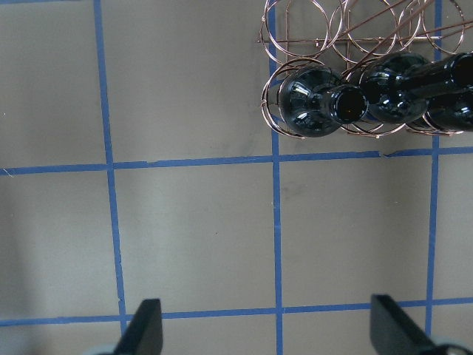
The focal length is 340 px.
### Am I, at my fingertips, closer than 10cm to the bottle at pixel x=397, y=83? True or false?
False

